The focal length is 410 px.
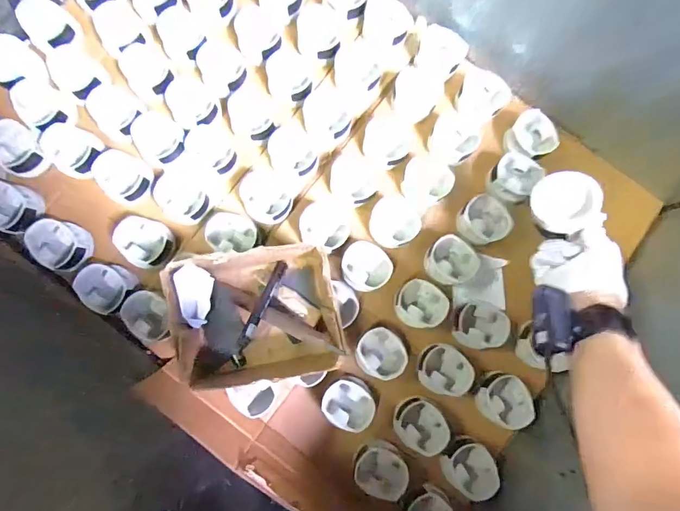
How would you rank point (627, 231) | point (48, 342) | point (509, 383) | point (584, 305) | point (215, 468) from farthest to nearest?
point (627, 231)
point (509, 383)
point (48, 342)
point (215, 468)
point (584, 305)

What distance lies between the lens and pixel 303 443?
2.123ft

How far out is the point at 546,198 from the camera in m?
0.51

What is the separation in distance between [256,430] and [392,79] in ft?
2.01

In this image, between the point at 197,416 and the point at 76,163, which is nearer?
the point at 197,416

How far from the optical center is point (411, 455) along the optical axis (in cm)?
62.9

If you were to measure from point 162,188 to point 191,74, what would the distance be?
0.685 feet

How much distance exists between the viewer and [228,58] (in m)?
0.70

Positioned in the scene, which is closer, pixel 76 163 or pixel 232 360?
pixel 232 360

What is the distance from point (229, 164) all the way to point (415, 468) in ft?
1.82

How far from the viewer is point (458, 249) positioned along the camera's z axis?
65.1 centimetres

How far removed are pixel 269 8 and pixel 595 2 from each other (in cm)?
49.7

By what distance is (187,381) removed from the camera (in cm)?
50.9

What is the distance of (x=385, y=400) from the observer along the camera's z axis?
656 mm

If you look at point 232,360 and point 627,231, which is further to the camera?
point 627,231

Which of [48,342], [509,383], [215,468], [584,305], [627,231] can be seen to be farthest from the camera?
[627,231]

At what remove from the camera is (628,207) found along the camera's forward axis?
743 millimetres

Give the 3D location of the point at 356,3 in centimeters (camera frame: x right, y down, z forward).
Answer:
(2.7, -42.7, 69.4)

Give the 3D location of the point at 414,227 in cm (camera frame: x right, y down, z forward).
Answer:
(11.8, -4.4, 64.7)

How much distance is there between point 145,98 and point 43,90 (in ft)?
0.48

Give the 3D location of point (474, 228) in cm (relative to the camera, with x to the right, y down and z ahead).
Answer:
(21.4, -4.3, 64.8)

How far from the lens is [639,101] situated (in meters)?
0.63

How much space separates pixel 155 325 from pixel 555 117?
2.480ft
